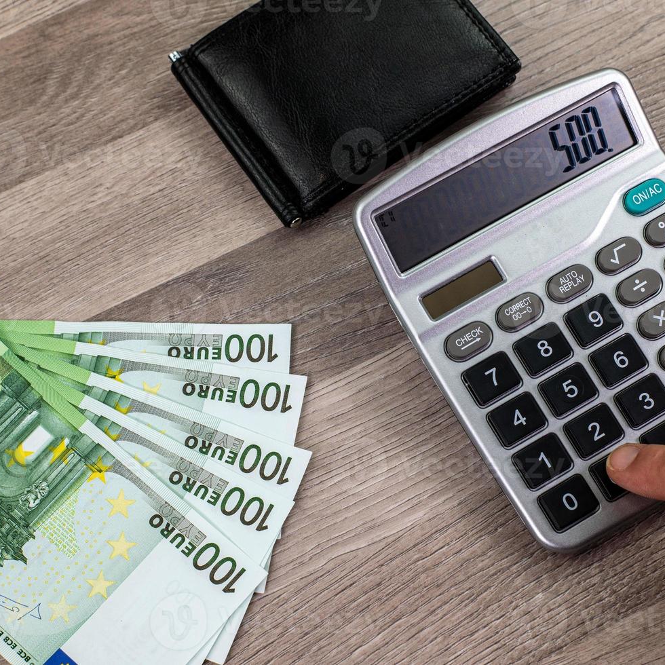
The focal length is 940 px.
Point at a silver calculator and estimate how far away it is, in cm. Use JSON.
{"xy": [575, 302], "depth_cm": 34.5}
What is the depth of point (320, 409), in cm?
36.6
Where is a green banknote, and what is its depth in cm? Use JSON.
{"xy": [191, 382], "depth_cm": 37.7}
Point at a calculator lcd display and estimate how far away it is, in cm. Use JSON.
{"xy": [507, 180], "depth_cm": 35.1}
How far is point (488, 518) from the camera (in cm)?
35.4
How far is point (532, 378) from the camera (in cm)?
34.2
